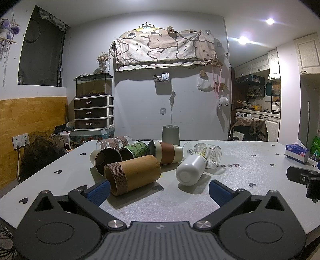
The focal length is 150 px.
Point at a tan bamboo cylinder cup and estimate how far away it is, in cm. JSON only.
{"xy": [133, 174], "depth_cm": 31.5}
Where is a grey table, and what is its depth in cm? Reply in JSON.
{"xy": [250, 160], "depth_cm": 50.8}
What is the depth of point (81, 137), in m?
1.148
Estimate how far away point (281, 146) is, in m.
0.680
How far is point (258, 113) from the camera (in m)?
2.262
